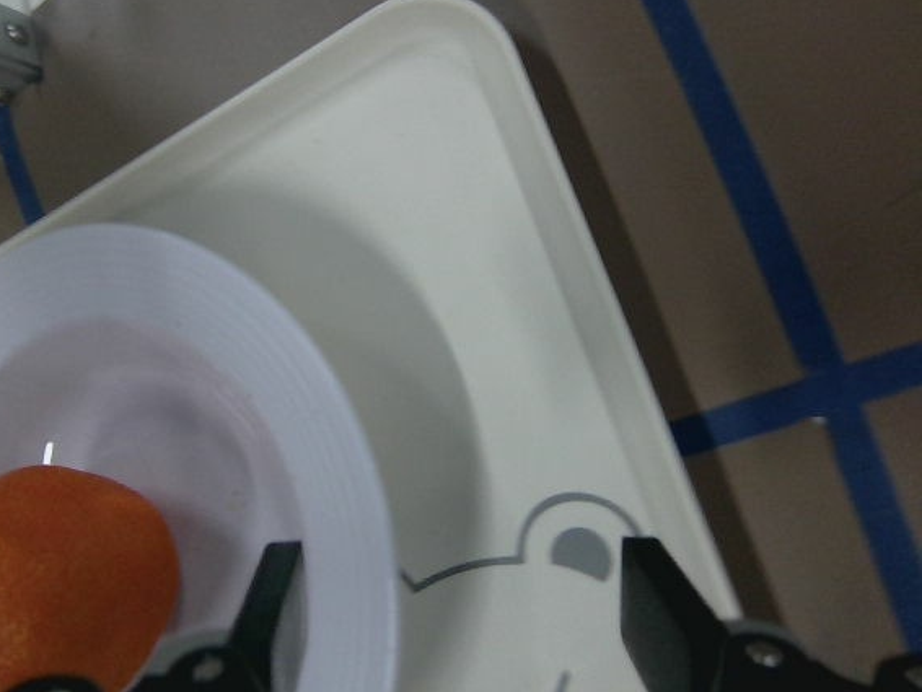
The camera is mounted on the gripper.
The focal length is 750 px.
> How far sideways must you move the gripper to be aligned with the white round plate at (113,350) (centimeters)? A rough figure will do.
11cm left
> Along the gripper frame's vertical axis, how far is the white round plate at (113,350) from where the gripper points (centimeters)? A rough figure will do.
3cm up
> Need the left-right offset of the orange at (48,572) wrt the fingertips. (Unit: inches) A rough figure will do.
4in left
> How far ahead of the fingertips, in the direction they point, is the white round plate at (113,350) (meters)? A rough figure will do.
Approx. 0.10m
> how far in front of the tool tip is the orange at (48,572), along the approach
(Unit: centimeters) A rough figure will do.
Approx. 5cm
